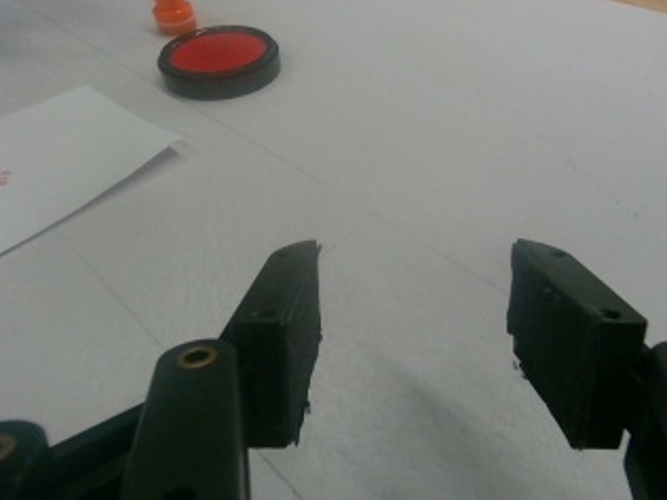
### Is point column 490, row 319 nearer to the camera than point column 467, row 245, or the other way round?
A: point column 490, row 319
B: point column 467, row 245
A

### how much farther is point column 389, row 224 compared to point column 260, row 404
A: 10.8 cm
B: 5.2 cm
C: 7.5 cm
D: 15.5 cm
A

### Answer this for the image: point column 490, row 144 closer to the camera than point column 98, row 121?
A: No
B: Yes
B

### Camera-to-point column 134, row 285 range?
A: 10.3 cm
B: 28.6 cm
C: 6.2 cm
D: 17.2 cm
D

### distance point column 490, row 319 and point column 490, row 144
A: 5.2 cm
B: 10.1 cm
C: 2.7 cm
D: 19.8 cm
B

